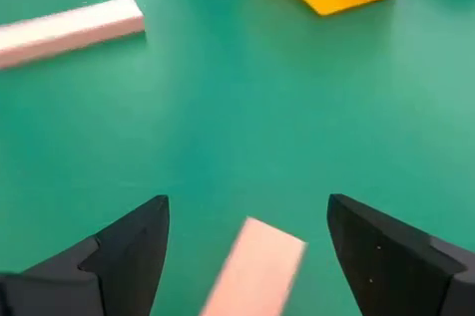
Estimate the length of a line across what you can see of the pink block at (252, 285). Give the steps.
True size ≈ 3.5 cm
Opposite edges: (220, 272), (287, 301)
Size in the image = √((287 - 220)² + (301 - 272)²) = 73 px
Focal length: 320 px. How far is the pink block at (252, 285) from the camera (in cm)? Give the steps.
Depth = focal length · true size / size in the image = 320 · 3.5 / 73 = 15.3 cm
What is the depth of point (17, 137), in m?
0.21
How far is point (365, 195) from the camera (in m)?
0.19
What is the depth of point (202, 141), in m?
0.21
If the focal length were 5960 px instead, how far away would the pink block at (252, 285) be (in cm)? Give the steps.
Depth = focal length · true size / size in the image = 5960 · 3.5 / 73 = 285.8 cm
